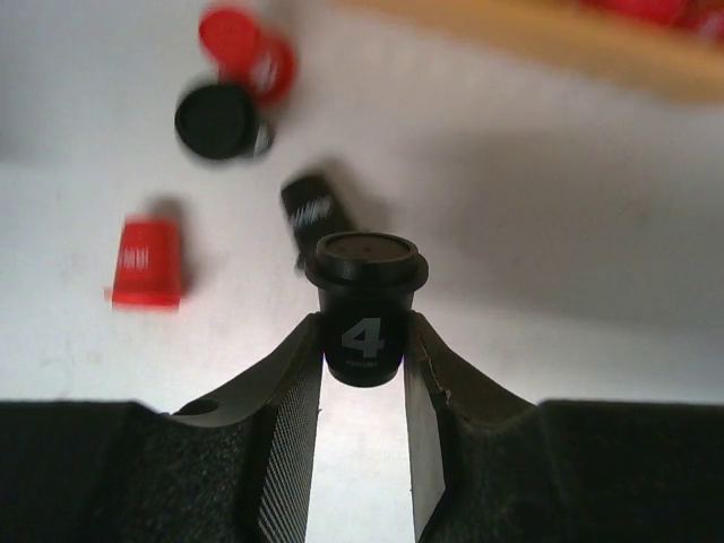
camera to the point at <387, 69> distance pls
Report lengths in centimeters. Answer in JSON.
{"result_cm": 20.9}
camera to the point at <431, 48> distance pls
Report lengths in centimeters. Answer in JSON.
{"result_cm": 20.5}
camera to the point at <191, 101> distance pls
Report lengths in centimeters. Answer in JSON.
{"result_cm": 18.2}
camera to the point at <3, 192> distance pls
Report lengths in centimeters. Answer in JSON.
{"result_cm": 24.6}
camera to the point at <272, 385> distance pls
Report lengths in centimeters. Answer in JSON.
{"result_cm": 8.8}
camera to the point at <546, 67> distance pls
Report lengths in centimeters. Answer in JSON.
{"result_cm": 19.7}
